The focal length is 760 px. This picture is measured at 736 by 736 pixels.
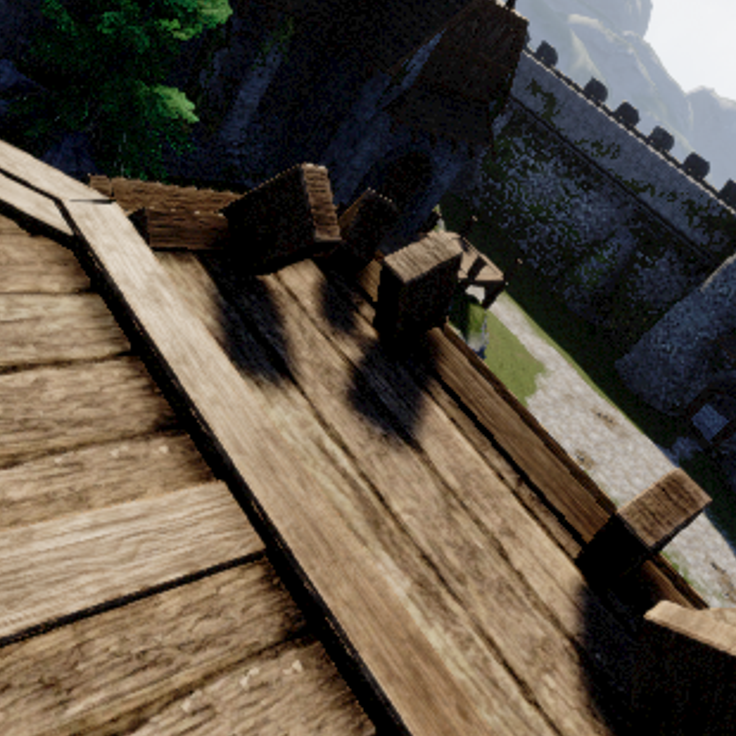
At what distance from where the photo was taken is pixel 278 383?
2.56 meters

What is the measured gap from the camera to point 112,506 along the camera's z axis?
71.7 inches

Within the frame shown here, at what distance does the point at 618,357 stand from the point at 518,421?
46.7 m

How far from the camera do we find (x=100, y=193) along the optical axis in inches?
109

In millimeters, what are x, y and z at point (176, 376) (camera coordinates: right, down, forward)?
(-566, 23, 2224)

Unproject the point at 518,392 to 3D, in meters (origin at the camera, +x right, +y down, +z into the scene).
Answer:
(6.92, 1.12, 35.44)

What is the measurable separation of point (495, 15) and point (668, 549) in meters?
21.9

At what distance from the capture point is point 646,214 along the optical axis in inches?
1876

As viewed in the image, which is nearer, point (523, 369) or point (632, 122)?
point (523, 369)

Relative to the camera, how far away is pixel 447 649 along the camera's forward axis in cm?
207

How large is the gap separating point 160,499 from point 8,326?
2.29ft

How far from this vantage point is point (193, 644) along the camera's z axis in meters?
1.70

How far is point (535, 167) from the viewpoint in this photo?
52.1m

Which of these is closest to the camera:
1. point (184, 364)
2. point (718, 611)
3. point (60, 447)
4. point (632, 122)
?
point (60, 447)

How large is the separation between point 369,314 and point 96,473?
64.6 inches

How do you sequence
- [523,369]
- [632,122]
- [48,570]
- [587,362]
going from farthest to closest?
[632,122], [587,362], [523,369], [48,570]

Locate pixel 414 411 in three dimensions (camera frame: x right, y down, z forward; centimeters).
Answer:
(17, 16, 290)

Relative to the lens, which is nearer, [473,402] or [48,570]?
[48,570]

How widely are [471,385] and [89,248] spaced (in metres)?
1.57

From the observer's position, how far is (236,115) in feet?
80.8

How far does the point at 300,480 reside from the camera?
7.15 ft

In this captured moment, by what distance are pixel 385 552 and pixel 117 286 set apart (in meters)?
1.18
